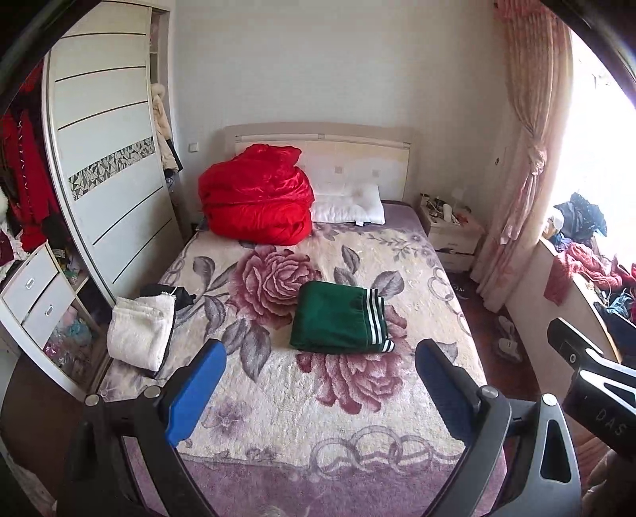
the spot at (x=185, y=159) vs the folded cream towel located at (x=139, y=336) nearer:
the folded cream towel located at (x=139, y=336)
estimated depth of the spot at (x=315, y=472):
490 millimetres
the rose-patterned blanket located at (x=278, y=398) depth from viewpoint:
665 millimetres
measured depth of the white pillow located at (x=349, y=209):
1510 millimetres
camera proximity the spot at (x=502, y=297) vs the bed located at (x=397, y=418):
the bed located at (x=397, y=418)
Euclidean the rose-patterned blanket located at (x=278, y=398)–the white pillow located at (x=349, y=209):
1191 millimetres
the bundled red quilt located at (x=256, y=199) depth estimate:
1151 millimetres
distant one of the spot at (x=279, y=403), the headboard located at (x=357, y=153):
the headboard located at (x=357, y=153)
